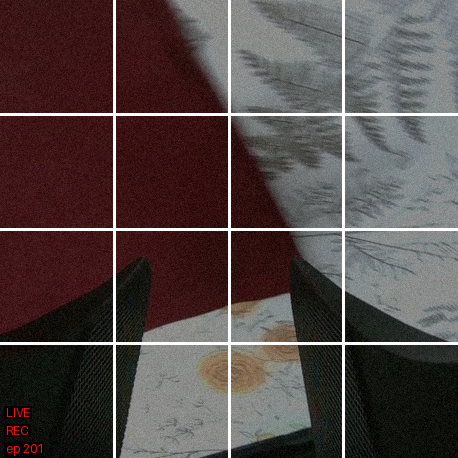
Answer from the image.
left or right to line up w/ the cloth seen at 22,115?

left

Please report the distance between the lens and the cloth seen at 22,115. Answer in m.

0.164

